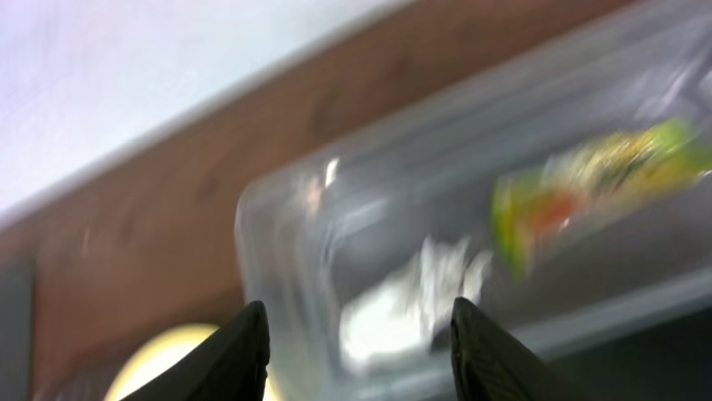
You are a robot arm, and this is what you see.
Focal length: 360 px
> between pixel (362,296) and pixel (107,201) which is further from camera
pixel (107,201)
